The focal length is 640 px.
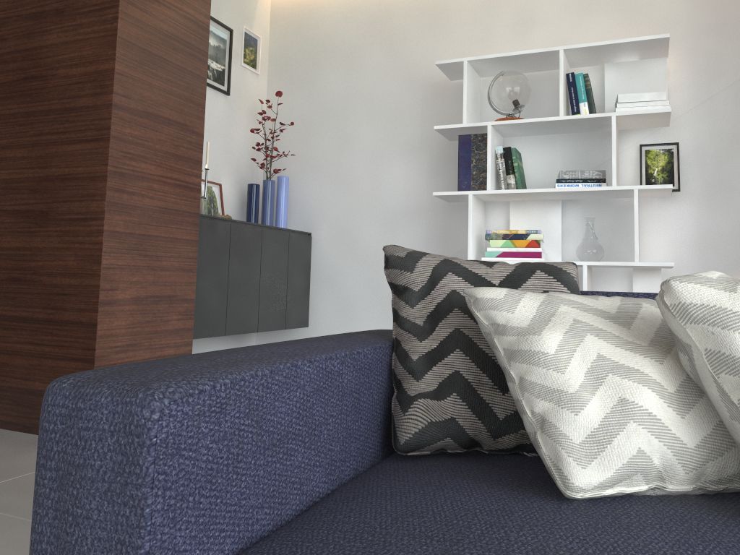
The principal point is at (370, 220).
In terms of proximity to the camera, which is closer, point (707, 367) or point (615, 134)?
point (707, 367)

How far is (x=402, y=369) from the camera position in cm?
116

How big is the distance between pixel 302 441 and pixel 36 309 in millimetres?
2016

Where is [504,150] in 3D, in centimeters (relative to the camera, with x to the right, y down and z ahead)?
(71, -37, 335)

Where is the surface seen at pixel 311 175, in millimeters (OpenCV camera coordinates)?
(-369, -287, 4051)

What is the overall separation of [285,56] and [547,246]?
211cm

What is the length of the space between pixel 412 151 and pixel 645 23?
1417 mm

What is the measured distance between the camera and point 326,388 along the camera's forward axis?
97cm

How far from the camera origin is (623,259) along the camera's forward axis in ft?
10.7

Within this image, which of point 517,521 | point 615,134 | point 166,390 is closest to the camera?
point 166,390

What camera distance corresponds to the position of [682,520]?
81 centimetres

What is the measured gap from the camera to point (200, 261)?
2.98 meters

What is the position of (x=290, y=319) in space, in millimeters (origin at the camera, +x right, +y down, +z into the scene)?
(-462, 575, 3727)

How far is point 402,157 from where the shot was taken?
3812mm

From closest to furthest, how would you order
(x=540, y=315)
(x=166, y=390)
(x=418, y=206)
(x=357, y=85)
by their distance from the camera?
1. (x=166, y=390)
2. (x=540, y=315)
3. (x=418, y=206)
4. (x=357, y=85)

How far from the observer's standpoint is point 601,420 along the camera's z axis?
90cm

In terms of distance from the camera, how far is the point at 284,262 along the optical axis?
12.0ft

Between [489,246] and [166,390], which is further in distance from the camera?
[489,246]

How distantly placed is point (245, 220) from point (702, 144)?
2.60 metres

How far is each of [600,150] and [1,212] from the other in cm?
285

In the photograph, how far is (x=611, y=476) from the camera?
853mm

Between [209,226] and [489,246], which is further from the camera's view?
[489,246]

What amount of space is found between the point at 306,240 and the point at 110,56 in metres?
1.73
